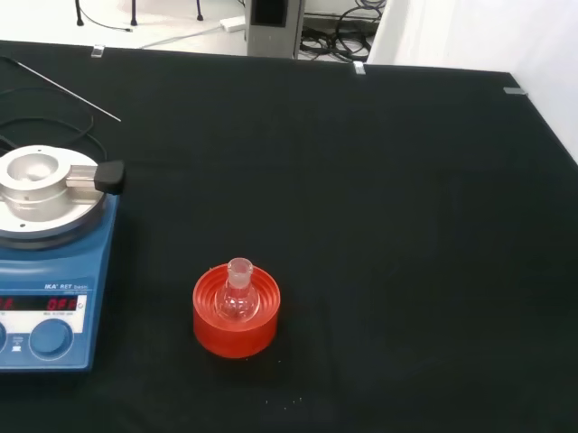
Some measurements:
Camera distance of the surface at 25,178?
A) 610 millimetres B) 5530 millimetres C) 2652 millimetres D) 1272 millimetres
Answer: A
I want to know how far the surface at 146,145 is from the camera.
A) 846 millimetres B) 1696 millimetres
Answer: A
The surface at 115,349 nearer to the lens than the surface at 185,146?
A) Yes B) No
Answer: A
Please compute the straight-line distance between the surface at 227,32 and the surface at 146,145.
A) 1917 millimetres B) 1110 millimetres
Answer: A
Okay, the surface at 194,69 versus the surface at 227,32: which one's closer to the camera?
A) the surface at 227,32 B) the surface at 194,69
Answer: B
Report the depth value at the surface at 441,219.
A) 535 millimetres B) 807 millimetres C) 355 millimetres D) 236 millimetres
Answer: B
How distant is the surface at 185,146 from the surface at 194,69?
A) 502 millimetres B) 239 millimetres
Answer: B
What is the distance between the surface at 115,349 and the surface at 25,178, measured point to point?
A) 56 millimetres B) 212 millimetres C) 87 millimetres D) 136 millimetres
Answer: B
